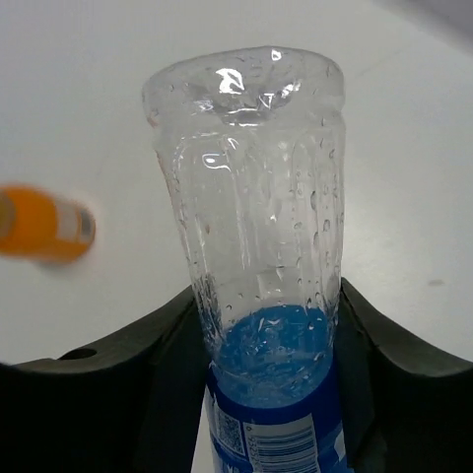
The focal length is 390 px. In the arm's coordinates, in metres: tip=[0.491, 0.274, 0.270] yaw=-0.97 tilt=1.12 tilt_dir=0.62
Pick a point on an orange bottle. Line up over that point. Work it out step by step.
Orange bottle: at (23, 222)
Where the gripper would land: (298, 315)
Offset right in the image ~ -0.219 m
Offset up in the image ~ 0.069 m
Image right, in the arm's axes = (cos(yaw), sin(yaw)) = (cos(-0.97), sin(-0.97)) = (0.565, -0.825)
Image up, in the arm's axes = (-sin(yaw), cos(yaw)) = (0.825, 0.565)
Move = offset right * image right + offset up * image up = -0.219 * (0.565, -0.825) + 0.069 * (0.825, 0.565) = (-0.067, 0.220) m
Goal = tip + move = (0.491, 0.274) + (-0.067, 0.220) = (0.424, 0.494) m
Distance to move = sqrt((-0.067)**2 + 0.220**2) = 0.230 m
Lined up before the move (within 0.02 m)? 0.230 >= 0.02, so no
